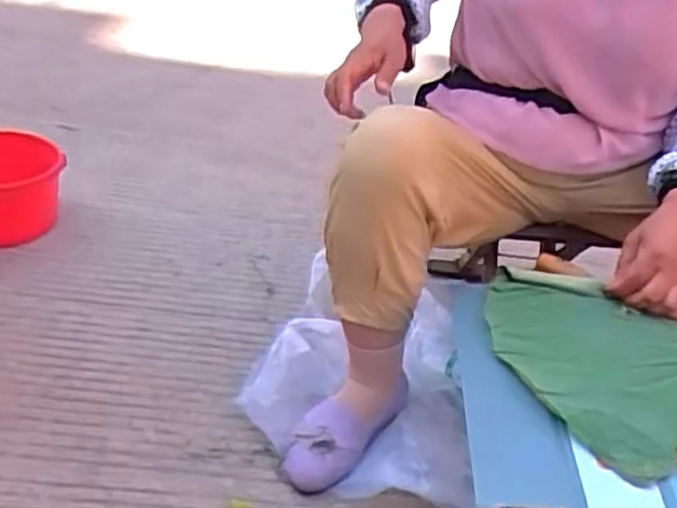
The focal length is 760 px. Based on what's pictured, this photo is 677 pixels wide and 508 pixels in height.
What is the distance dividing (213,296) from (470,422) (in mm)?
635

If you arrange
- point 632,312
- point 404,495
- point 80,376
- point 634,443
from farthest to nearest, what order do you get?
point 80,376 > point 404,495 > point 632,312 > point 634,443

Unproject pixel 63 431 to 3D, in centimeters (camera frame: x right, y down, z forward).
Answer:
(-36.3, 23.4, 102.6)

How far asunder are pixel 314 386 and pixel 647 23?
683 millimetres

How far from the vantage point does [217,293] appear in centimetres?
130.9

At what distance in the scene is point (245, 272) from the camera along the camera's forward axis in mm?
1365

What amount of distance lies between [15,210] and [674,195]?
1015 mm

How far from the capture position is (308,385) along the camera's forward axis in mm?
1126

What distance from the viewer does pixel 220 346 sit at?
1.199 m

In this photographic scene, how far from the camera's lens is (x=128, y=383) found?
1.114 m

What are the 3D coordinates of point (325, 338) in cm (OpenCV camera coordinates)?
(-2.0, 13.0, 118.8)

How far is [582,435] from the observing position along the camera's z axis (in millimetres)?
729

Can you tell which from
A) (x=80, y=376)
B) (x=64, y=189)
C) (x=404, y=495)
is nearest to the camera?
(x=404, y=495)

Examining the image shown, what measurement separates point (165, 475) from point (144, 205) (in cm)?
66.9

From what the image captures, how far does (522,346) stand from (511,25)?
0.460m

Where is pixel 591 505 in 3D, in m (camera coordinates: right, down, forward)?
(0.224, 0.222, 0.679)

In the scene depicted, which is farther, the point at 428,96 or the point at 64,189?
the point at 64,189

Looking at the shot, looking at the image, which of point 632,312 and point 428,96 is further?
point 428,96

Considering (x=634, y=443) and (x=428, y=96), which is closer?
(x=634, y=443)

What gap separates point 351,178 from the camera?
2.877 feet

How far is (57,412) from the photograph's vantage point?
1.050 m

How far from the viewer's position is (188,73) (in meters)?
1.953

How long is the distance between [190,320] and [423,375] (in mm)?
386
